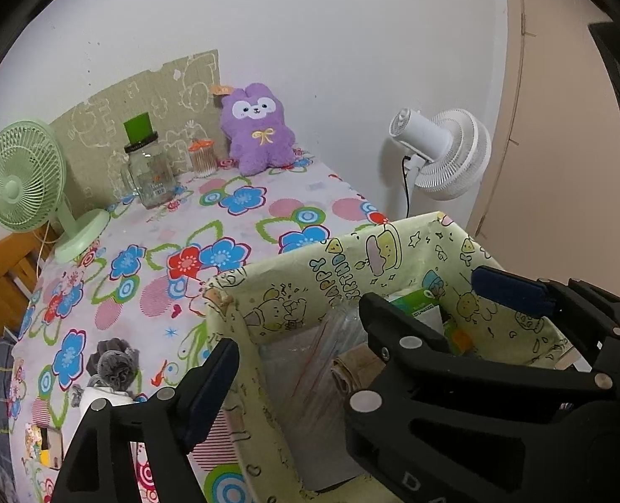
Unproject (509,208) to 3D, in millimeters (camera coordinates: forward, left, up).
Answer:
(870, -861, 210)

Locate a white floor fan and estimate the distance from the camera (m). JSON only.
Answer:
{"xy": [444, 153], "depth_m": 0.582}

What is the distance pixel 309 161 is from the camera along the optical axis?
520mm

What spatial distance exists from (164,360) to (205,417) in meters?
0.187

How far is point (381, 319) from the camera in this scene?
94 millimetres

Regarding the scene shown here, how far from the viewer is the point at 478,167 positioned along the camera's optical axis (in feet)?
1.686

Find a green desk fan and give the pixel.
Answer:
[21,186]

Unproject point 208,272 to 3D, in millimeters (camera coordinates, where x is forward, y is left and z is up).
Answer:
(298, 124, -24)

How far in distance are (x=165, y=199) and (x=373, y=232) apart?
43.3 centimetres

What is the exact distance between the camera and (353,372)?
133mm

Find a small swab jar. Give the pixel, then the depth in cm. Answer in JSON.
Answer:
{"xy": [203, 159], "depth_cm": 49.2}

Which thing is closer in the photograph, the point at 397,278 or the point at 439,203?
the point at 397,278

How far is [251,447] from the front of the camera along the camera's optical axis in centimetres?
8.4

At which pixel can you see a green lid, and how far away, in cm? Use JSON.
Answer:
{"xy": [138, 128], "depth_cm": 35.1}

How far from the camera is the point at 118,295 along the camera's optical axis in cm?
28.0

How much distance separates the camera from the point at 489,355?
0.158 meters

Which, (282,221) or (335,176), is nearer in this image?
(282,221)

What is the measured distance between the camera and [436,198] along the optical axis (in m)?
0.649

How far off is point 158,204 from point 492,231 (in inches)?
50.92

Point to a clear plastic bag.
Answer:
(319, 358)

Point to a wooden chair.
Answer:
(4, 274)

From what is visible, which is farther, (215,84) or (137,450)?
(215,84)

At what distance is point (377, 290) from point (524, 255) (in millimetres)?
1065
